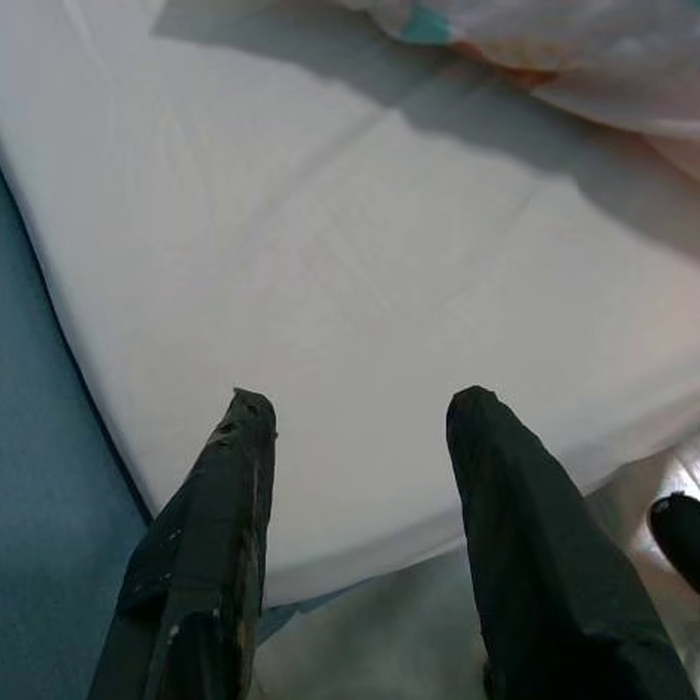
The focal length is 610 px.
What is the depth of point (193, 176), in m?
0.379
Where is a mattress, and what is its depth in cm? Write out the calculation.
Position in the image: (296, 208)
Opposite edges: (63, 325), (588, 124)
Apparent size = sqrt((588 - 63)**2 + (325 - 124)**2) = 562 px
Physical size ~ 32.6 cm
Distance from the camera = focal length * physical size / apparent size = 610 * 32.6 / 562 = 35.4 cm
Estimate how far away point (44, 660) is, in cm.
23.5
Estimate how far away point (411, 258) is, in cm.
33.9
